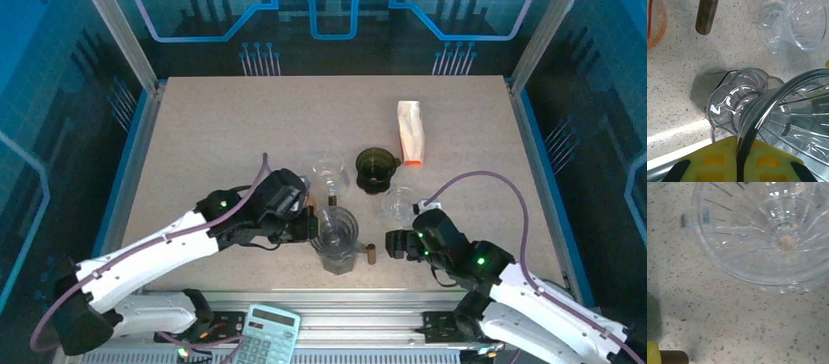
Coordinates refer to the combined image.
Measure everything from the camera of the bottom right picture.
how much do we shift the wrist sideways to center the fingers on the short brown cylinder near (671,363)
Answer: My estimate is 6.1 cm left.
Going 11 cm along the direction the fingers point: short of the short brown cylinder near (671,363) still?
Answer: no
